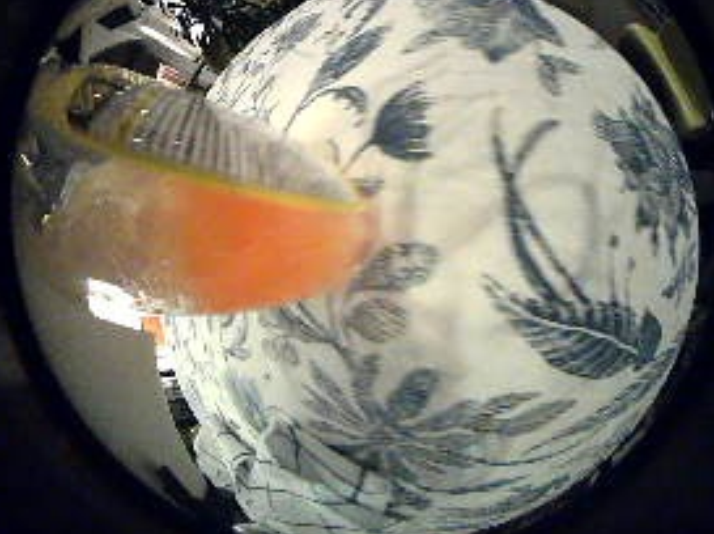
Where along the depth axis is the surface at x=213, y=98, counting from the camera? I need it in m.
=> 0.227
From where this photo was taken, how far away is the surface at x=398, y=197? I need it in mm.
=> 73
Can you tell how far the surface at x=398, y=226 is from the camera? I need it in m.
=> 0.074
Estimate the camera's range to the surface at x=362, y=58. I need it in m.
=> 0.073
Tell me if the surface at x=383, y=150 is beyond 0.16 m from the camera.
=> No
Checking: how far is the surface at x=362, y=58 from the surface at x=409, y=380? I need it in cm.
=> 16.8
